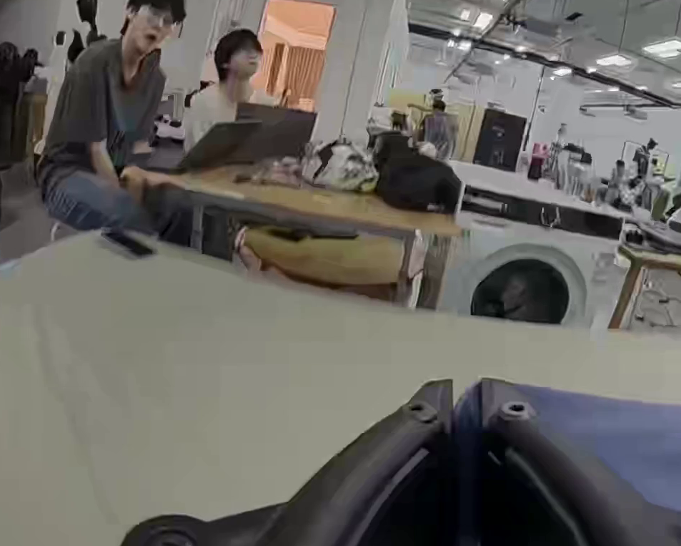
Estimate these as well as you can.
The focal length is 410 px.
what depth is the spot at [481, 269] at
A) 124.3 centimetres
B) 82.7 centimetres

A

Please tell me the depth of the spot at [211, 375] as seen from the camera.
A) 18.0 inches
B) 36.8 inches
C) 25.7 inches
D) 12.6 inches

C

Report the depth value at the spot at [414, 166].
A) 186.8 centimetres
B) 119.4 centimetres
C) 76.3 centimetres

B

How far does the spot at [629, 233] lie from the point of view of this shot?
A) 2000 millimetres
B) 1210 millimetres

B

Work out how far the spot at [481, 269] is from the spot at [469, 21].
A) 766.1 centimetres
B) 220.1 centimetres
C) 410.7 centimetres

A

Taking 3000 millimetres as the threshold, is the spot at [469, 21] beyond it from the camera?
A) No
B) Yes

B

